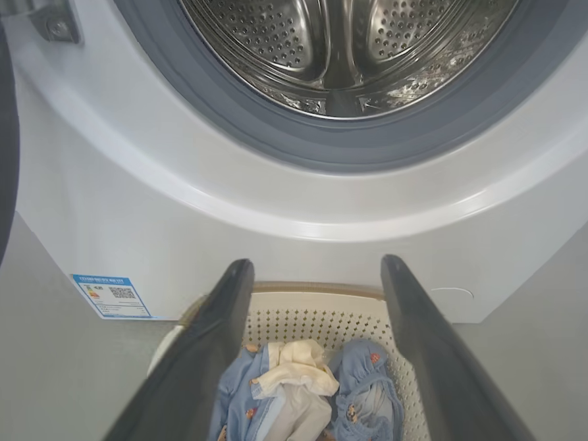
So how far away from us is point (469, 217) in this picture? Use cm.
Looks like 31.2 cm.

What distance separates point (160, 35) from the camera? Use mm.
Maybe 206 mm.

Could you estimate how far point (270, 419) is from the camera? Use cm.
Somewhere near 34.1 cm.

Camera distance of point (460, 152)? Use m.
That's 0.275 m.

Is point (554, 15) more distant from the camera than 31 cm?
No.

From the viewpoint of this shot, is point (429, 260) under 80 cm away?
Yes.

